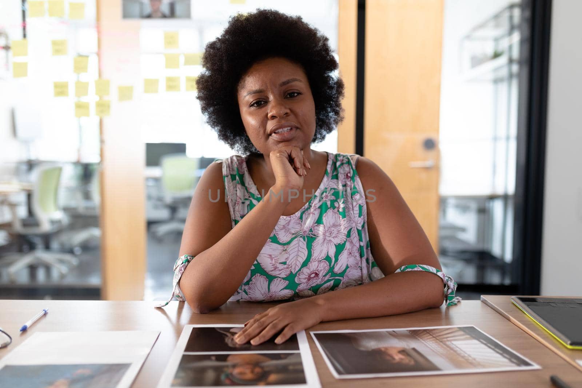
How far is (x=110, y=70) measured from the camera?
2.66 m

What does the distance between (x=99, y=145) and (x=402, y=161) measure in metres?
1.78

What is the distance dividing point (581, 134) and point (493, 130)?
448 mm

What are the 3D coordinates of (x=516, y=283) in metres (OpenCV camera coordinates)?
(1.33, 0.52, 2.70)

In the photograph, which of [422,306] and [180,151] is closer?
[422,306]

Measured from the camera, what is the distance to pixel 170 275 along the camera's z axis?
357 cm

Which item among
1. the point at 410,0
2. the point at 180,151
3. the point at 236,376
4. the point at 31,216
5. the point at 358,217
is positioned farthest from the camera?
the point at 180,151

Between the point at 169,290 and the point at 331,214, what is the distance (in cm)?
216

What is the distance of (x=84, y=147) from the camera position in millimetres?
2830

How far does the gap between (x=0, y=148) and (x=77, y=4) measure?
105 cm

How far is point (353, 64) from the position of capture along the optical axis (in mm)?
2584

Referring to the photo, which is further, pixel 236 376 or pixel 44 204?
pixel 44 204

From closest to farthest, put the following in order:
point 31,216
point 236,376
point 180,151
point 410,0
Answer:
point 236,376
point 410,0
point 31,216
point 180,151

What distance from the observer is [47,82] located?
278 centimetres

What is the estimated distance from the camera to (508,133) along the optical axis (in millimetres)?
2650

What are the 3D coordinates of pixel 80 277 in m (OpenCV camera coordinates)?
(-1.48, 0.59, 3.23)

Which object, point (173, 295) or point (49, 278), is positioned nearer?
point (173, 295)

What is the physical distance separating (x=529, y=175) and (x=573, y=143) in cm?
28

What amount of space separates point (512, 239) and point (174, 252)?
293cm

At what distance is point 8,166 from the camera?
294 centimetres

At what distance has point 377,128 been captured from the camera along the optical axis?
103 inches

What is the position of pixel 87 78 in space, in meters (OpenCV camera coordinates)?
(-1.21, -0.69, 2.71)

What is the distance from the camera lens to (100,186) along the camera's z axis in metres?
2.74
